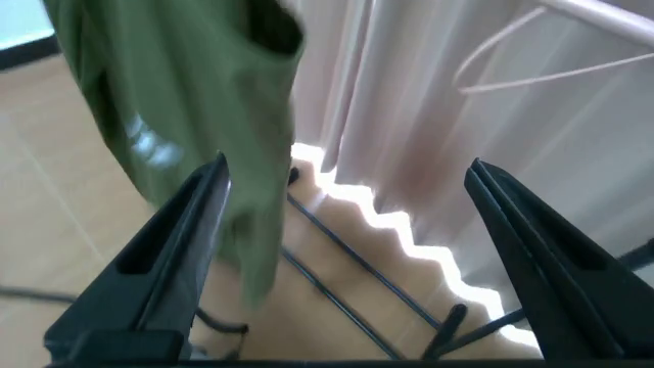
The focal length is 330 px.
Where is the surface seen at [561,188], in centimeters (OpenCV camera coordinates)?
(49.4, 0.6, 69.1)

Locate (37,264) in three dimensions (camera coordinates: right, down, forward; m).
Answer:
(-0.857, 0.233, 0.980)

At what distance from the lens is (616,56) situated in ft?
1.659

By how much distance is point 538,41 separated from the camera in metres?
0.554

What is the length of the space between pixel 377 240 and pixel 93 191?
38.14 inches

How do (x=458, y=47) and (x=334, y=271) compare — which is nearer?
(x=458, y=47)

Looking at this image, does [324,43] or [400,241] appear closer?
[324,43]

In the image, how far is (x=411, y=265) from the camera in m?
1.048

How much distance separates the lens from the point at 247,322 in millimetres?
923

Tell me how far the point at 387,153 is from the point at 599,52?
51.3cm

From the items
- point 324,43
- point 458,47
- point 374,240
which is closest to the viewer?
point 458,47

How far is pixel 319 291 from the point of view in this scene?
984 millimetres

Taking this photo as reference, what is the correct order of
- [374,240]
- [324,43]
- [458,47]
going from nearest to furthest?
[458,47], [324,43], [374,240]

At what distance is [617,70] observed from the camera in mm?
515

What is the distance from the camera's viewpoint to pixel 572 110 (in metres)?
0.588

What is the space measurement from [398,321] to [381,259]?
0.620 feet

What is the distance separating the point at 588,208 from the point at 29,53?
208.4 cm

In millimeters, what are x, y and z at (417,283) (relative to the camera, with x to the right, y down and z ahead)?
(281, 299, 1017)

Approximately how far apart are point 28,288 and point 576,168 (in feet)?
4.649

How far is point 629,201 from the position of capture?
643 mm

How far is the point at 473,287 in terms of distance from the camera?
3.348 ft

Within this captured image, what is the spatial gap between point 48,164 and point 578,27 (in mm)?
1527

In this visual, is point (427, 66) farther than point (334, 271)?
No
